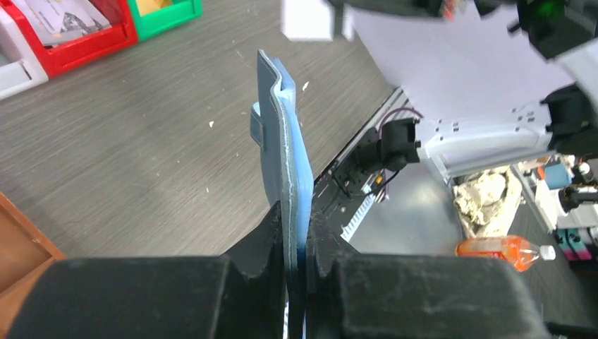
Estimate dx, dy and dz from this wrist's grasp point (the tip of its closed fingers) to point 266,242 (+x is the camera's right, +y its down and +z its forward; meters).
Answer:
(-0.007, 0.004, -0.057)

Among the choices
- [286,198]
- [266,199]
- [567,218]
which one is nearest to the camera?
[286,198]

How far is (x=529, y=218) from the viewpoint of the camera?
124.6 centimetres

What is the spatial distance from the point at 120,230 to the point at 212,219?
11.8cm

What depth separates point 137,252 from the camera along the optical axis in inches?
14.85

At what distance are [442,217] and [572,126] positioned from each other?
441 millimetres

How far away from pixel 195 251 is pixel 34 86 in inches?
10.89

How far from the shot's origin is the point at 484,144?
0.501m

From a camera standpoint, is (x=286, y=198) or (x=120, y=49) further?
(x=120, y=49)

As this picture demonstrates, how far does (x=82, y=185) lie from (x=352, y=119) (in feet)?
1.720

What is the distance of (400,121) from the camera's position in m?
0.565

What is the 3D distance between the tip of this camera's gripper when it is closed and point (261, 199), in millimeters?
359

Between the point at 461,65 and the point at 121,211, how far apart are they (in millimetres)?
764

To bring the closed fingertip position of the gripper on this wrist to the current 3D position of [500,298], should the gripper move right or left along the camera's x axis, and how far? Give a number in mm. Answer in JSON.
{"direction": "right", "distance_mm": 23}

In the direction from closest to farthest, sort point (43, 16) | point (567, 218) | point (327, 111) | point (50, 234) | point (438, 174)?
point (50, 234) → point (43, 16) → point (327, 111) → point (438, 174) → point (567, 218)

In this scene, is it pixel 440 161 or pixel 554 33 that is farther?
pixel 440 161

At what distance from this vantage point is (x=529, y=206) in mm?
1269

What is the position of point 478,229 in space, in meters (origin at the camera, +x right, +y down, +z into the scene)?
(0.520, 0.167, 0.876)

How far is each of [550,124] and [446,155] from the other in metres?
0.453

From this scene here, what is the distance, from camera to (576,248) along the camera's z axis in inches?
156.77

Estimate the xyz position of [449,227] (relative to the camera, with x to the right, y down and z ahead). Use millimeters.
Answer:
(416, 153, 836)

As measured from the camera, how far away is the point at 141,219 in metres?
0.388

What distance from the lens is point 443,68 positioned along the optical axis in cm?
74.9

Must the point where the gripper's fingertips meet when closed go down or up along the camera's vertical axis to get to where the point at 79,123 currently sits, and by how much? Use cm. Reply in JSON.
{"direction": "up", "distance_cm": 7.7}

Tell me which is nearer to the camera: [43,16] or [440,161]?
[43,16]

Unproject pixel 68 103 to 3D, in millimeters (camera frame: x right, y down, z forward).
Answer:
(-282, -83, 370)

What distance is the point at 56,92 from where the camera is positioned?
365 mm
